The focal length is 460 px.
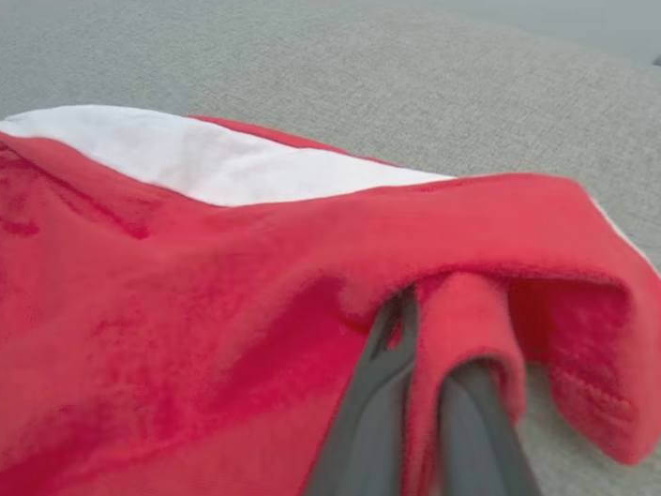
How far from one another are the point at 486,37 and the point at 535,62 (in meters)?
0.045

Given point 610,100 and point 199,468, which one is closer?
point 199,468

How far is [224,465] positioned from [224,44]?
10.92 inches

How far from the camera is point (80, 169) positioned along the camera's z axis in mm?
214

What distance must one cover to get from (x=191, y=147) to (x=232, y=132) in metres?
0.019

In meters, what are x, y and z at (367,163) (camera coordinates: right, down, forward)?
(0.016, -0.037, 0.209)

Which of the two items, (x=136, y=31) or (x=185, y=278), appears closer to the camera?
(x=185, y=278)

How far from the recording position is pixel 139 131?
0.232 m

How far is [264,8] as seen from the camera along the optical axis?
0.373 metres

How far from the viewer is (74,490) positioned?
0.452ft

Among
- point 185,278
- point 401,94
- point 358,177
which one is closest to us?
point 185,278

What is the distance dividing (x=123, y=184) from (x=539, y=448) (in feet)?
0.617

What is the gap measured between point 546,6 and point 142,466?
0.679 metres

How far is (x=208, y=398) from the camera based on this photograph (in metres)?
0.137

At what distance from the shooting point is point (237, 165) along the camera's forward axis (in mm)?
218

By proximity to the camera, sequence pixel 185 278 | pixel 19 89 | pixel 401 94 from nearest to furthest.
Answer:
pixel 185 278 < pixel 401 94 < pixel 19 89

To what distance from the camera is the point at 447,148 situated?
217 mm

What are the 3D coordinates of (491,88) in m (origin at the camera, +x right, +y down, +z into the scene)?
(0.089, -0.089, 0.256)

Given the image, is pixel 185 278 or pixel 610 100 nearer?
pixel 185 278

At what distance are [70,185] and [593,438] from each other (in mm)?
215

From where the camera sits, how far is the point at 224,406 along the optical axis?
0.137m

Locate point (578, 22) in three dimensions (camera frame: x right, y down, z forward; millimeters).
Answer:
(315, -292, 575)

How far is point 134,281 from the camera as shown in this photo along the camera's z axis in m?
0.167
